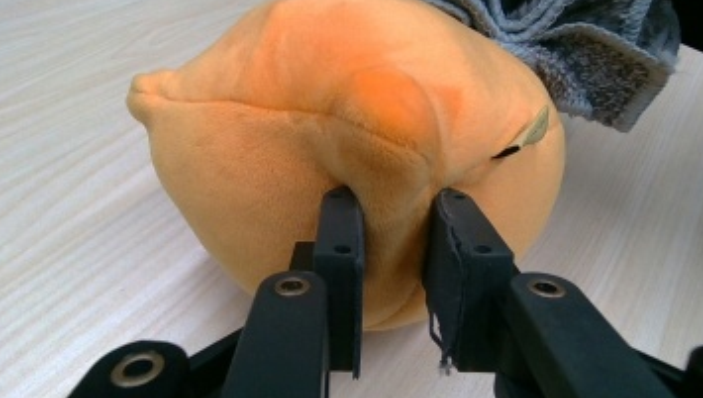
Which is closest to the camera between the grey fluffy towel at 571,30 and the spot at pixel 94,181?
The grey fluffy towel at 571,30 is nearer.
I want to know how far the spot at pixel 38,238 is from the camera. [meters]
0.184 m or so.
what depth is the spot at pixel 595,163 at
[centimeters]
Approximately 25.4 cm.
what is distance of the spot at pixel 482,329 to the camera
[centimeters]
I'd say 7.7 cm.
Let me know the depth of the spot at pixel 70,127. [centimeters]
Depth: 22.5 cm.
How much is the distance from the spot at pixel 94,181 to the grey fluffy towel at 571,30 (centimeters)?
~21.4 cm
